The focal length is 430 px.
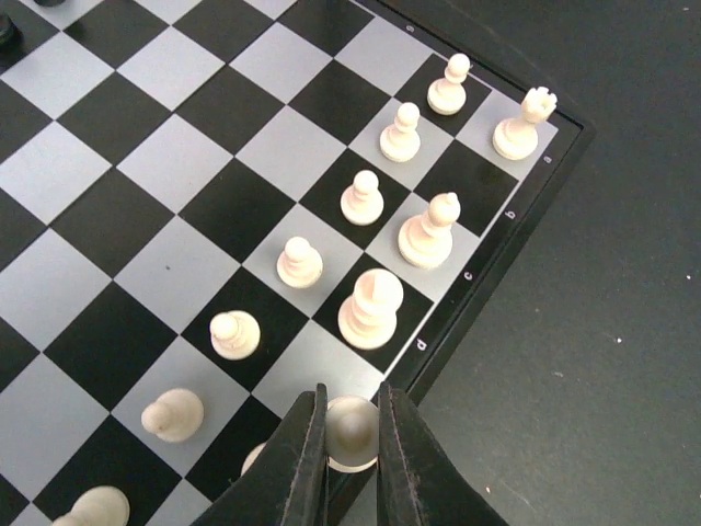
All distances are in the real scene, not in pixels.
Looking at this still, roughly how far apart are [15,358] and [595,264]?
21.9 centimetres

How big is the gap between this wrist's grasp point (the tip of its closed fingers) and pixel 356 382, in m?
0.048

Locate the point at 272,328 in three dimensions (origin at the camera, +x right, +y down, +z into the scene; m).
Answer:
(-0.027, 0.021, 0.147)

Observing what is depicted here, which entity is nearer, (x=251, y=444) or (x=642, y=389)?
(x=251, y=444)

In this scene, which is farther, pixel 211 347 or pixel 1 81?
pixel 1 81

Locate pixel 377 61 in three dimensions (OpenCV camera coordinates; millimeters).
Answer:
(11, -88, 185)

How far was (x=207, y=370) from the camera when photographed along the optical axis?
0.142 m

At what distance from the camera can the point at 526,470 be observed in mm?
154

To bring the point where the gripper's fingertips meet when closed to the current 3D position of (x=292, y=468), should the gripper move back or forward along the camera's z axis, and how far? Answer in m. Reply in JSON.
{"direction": "back", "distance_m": 0.036}

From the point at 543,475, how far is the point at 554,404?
1.00 inches

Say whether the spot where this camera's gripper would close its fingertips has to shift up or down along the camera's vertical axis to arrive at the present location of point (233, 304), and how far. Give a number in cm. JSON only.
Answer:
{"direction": "up", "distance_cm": 2.0}

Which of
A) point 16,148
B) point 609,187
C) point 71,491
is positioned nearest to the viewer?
point 71,491

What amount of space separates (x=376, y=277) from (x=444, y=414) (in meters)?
0.076

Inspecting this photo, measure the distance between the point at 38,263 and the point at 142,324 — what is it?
0.145 feet

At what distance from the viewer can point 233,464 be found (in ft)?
0.439

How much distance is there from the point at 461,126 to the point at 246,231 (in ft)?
0.321

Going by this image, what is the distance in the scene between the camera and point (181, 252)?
0.153 metres

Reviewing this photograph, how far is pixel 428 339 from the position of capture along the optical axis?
15.0 centimetres

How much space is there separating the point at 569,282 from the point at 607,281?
0.017 metres

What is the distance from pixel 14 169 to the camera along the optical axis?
0.158 meters

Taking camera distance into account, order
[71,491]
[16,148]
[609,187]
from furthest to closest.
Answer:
[609,187]
[16,148]
[71,491]

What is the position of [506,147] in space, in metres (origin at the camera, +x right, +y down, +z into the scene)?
(0.062, -0.048, 0.172)

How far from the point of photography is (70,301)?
145mm

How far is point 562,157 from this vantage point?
177mm

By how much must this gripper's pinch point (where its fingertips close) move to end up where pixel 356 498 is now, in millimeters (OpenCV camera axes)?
(1, 41, 39)

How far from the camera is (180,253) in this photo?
0.153 m
